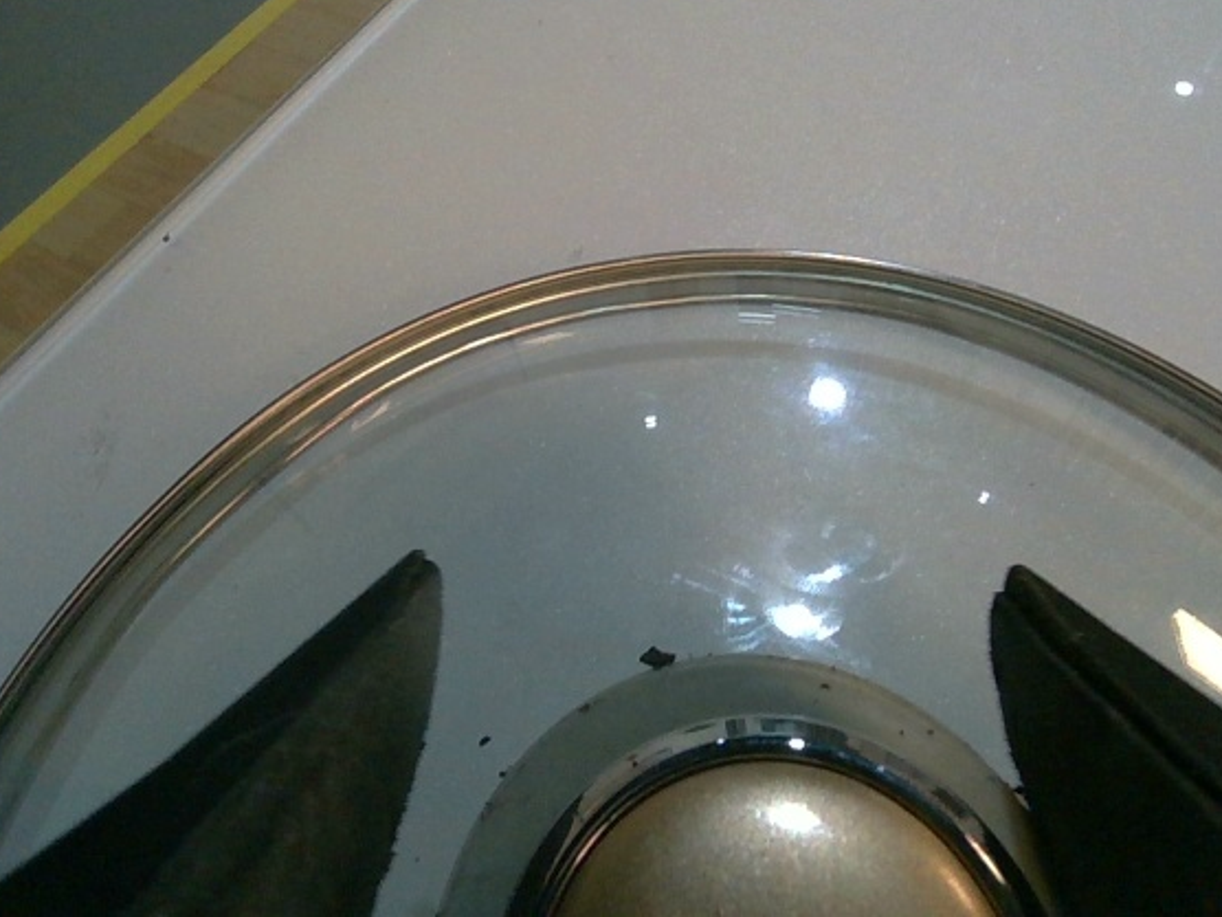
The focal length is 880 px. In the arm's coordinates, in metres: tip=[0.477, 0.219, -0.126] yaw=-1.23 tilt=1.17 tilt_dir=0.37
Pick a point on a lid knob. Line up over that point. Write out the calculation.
Lid knob: pixel (779, 852)
Going straight down, the gripper lands at: (703, 728)
Gap right in the image ≈ 0.004 m
Gap up in the image ≈ -0.031 m
Image right, in the arm's axes = (cos(yaw), sin(yaw)) = (cos(-1.23), sin(-1.23)) = (0.334, -0.942)
Image up, in the arm's axes = (-sin(yaw), cos(yaw)) = (0.942, 0.334)
Move = gap right * image right + gap up * image up = 0.004 * (0.334, -0.942) + (-0.031) * (0.942, 0.334) = (-0.028, -0.014) m
Goal = tip + move = (0.477, 0.219) + (-0.028, -0.014) = (0.449, 0.205) m
Distance to move = sqrt((-0.028)^2 + (-0.014)^2) = 0.031 m
Lined up before the move (within 0.02 m)? 0.031 >= 0.02, so no
